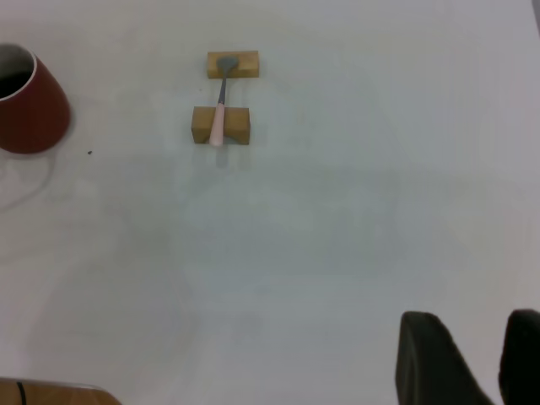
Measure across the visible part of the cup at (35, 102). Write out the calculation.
Real size ≈ 10.2 cm
Edge pixels: (35, 56), (35, 153)
Size in pixels = 153 − 56 = 97 px
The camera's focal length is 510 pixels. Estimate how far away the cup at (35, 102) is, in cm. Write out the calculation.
Distance = focal length × real size / size in pixels = 510 × 10.2 / 97 = 53.6 cm
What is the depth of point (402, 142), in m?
0.569
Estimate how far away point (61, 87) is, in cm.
60.2
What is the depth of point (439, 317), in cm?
47.5
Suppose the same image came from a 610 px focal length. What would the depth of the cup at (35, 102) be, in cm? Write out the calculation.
Distance = focal length × real size / size in pixels = 610 × 10.2 / 97 = 64.1 cm
